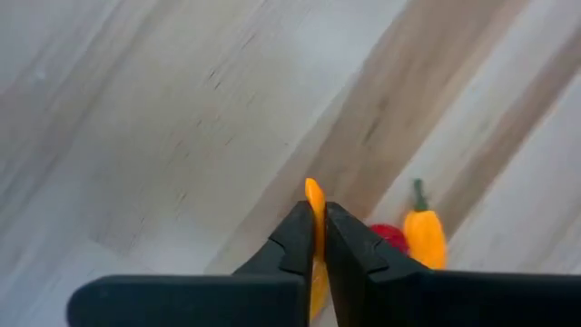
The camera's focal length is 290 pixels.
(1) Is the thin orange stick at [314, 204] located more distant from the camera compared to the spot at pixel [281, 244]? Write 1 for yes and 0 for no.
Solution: 1
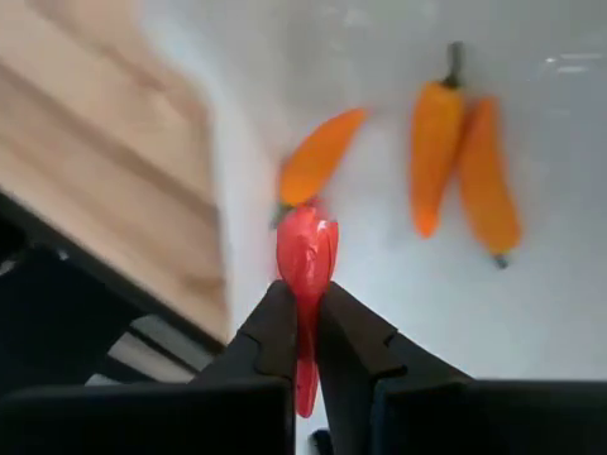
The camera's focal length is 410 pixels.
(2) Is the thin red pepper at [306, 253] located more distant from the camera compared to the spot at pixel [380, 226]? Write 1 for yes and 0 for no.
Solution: 0
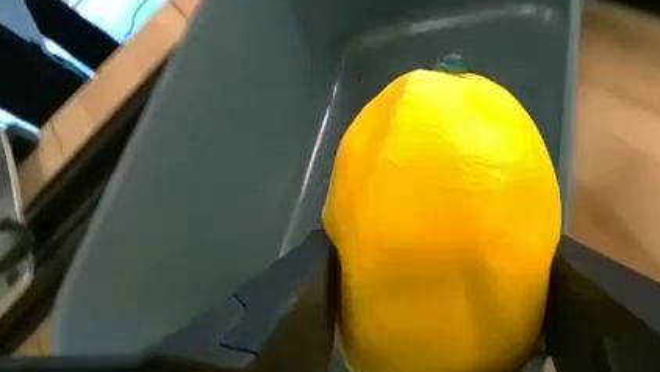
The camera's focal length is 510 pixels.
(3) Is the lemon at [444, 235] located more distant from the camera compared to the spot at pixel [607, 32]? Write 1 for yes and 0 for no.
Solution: 0
